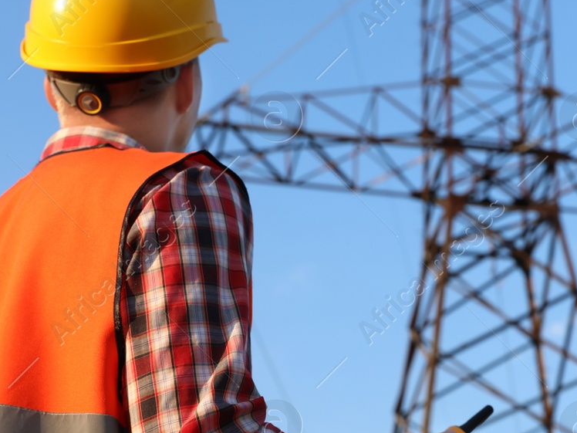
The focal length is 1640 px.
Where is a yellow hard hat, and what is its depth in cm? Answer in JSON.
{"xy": [119, 4], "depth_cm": 192.0}
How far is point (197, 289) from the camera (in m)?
1.688
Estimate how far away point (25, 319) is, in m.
1.739
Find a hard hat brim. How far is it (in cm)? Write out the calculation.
Location: (119, 52)
Endpoints: (23, 57), (225, 40)
Apparent size = √((225 − 23)² + (57 − 40)²) = 203 px
Physical size ≈ 23.8 cm
Depth = focal length × physical size / apparent size = 1640 × 23.8 / 203 = 192.3 cm
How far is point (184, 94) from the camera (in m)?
1.988
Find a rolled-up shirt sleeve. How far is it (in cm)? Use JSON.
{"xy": [196, 349], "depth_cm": 167.3}
